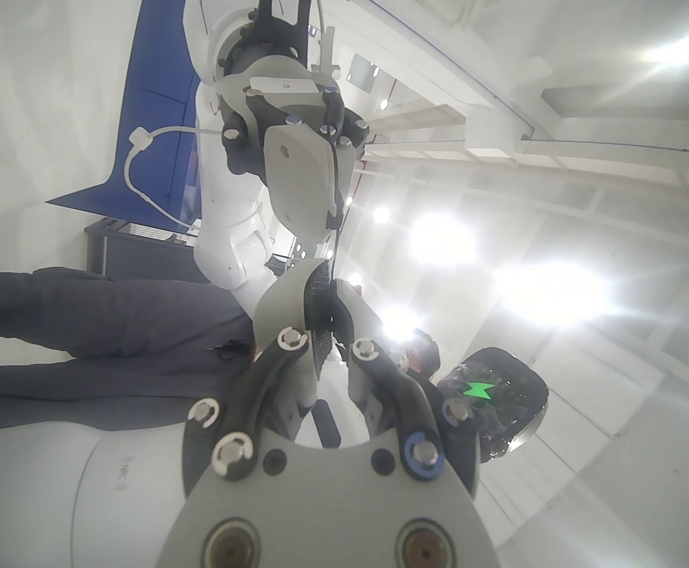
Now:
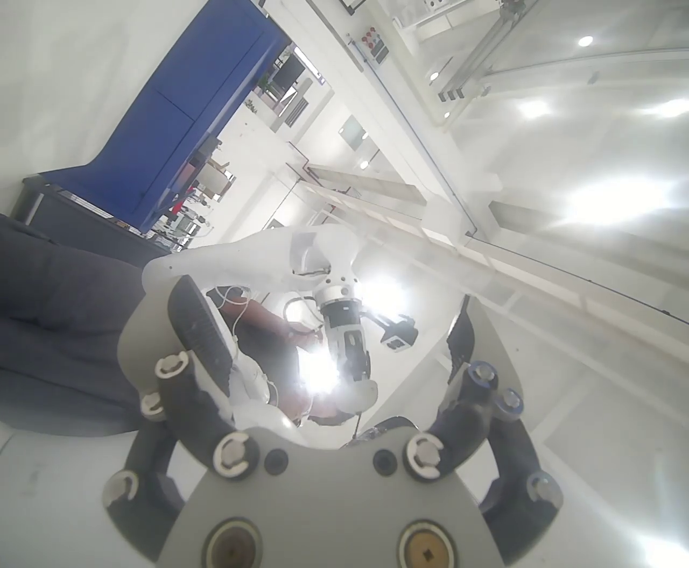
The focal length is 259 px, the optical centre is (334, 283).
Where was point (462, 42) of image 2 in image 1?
out of view
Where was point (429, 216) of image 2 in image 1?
[473, 132]
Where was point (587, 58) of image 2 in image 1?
out of view
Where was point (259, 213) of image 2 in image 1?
hidden
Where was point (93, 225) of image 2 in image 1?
[156, 250]
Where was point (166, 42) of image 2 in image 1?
[127, 30]
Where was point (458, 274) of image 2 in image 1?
[524, 188]
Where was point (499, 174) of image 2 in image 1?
[543, 55]
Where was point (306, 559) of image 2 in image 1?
on the gripper
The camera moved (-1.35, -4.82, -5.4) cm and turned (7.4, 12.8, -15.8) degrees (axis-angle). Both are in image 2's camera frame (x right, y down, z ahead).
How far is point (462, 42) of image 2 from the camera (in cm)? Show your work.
In image 1: out of view, so can't triangulate
Depth ≈ 417.3 cm
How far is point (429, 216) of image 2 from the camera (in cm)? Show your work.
In image 1: (473, 132)
Lens distortion: small
Without the rotation = (473, 132) rotated by (-7.4, -12.8, 15.8) degrees = (426, 214)
Disparity in x = 426 - 429 = -3 px, too small to triangulate
Depth ≈ 533.9 cm
